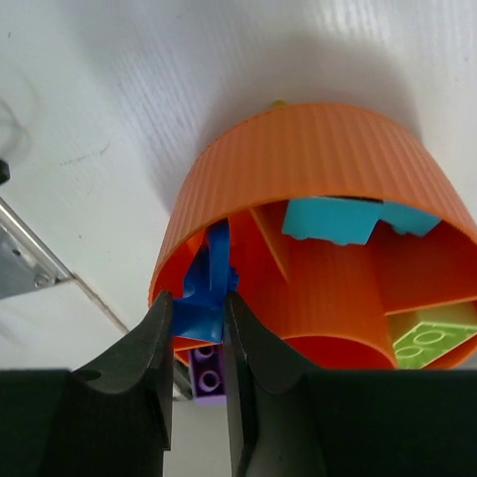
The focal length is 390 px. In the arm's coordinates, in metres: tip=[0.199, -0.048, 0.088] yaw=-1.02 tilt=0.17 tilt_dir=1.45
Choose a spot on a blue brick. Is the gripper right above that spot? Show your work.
Blue brick: at (218, 260)
Spot straight below the gripper: (199, 300)
Gap right in the image ≈ 0.007 m
Gap up in the image ≈ 0.017 m
Image right, in the arm's axes = (cos(yaw), sin(yaw)) = (cos(-1.02), sin(-1.02)) = (0.523, -0.852)
Image up, in the arm's axes = (-sin(yaw), cos(yaw)) = (0.852, 0.523)
Move = gap right · image right + gap up · image up = 0.007 · (0.523, -0.852) + 0.017 · (0.852, 0.523) = (0.018, 0.003) m
New position = tip + move = (0.199, -0.048) + (0.018, 0.003) = (0.217, -0.045) m
Length of the move = √(0.018² + 0.003²) = 0.018 m
Lined up (within 0.02 m)? 0.018 < 0.02, so yes
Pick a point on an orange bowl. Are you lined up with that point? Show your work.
Orange bowl: at (320, 149)
Spot straight below the gripper: (199, 300)
Gap right in the image ≈ 0.040 m
Gap up in the image ≈ 0.045 m
Image right, in the arm's axes = (cos(yaw), sin(yaw)) = (cos(-1.02), sin(-1.02)) = (0.523, -0.852)
Image up, in the arm's axes = (-sin(yaw), cos(yaw)) = (0.852, 0.523)
Move = gap right · image right + gap up · image up = 0.040 · (0.523, -0.852) + 0.045 · (0.852, 0.523) = (0.059, -0.011) m
New position = tip + move = (0.199, -0.048) + (0.059, -0.011) = (0.258, -0.059) m
Length of the move = √(0.059² + (-0.011)²) = 0.060 m
Lined up (within 0.02 m)? 0.060 ≥ 0.02, so no
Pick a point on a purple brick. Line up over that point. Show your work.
Purple brick: at (209, 372)
Spot straight below the gripper: (199, 300)
Gap right in the image ≈ 0.006 m
Gap up in the image ≈ -0.039 m
Image right, in the arm's axes = (cos(yaw), sin(yaw)) = (cos(-1.02), sin(-1.02)) = (0.523, -0.852)
Image up, in the arm's axes = (-sin(yaw), cos(yaw)) = (0.852, 0.523)
Move = gap right · image right + gap up · image up = 0.006 · (0.523, -0.852) + (-0.039) · (0.852, 0.523) = (-0.030, -0.026) m
New position = tip + move = (0.199, -0.048) + (-0.030, -0.026) = (0.169, -0.074) m
Length of the move = √((-0.030)² + (-0.026)²) = 0.040 m
Lined up before the move (within 0.02 m)? 0.040 ≥ 0.02, so no
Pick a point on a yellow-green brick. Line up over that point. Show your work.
Yellow-green brick: at (427, 333)
Spot straight below the gripper: (199, 300)
Gap right in the image ≈ 0.098 m
Gap up in the image ≈ -0.025 m
Image right, in the arm's axes = (cos(yaw), sin(yaw)) = (cos(-1.02), sin(-1.02)) = (0.523, -0.852)
Image up, in the arm's axes = (-sin(yaw), cos(yaw)) = (0.852, 0.523)
Move = gap right · image right + gap up · image up = 0.098 · (0.523, -0.852) + (-0.025) · (0.852, 0.523) = (0.030, -0.097) m
New position = tip + move = (0.199, -0.048) + (0.030, -0.097) = (0.229, -0.145) m
Length of the move = √(0.030² + (-0.097)²) = 0.102 m
Lined up before the move (within 0.02 m)? 0.102 ≥ 0.02, so no
